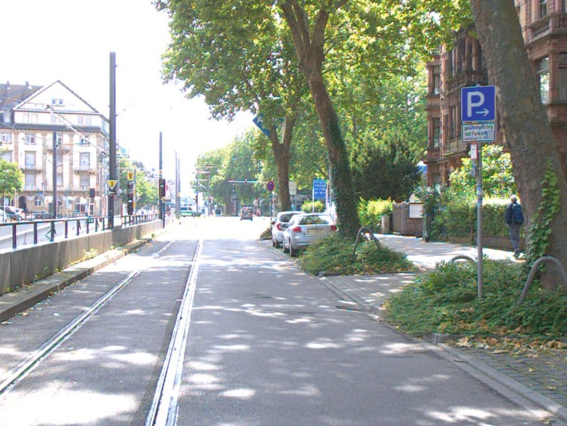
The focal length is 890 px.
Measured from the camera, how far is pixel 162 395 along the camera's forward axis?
7433mm

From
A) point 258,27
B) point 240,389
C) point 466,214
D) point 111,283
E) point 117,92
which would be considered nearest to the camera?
point 240,389

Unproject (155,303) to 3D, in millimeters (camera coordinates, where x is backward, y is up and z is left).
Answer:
(-14667, -1428, 2124)

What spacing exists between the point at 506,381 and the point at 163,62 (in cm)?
4722

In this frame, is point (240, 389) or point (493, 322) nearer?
point (240, 389)

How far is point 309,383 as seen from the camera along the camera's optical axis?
8113mm

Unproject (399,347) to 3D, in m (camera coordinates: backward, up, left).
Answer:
(-10.46, -1.49, -1.35)

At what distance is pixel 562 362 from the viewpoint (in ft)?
30.1

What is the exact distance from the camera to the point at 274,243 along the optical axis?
132ft

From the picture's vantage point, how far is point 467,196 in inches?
1402

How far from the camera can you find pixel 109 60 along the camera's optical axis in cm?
3272

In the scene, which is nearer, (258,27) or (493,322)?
(493,322)

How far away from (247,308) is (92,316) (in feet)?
8.37

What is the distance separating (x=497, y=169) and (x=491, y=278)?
1128 inches

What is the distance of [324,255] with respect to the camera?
23543 mm

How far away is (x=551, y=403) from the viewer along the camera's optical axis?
747 centimetres

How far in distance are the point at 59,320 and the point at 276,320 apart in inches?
122

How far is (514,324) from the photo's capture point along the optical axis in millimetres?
10598

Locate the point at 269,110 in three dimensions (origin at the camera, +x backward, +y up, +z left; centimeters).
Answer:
(-4505, 494, 72)

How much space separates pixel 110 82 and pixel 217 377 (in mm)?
26092

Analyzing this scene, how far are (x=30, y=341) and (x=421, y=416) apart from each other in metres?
5.27

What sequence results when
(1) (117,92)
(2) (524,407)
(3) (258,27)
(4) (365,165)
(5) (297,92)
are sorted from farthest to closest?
1. (4) (365,165)
2. (5) (297,92)
3. (1) (117,92)
4. (3) (258,27)
5. (2) (524,407)

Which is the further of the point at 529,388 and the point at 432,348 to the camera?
the point at 432,348
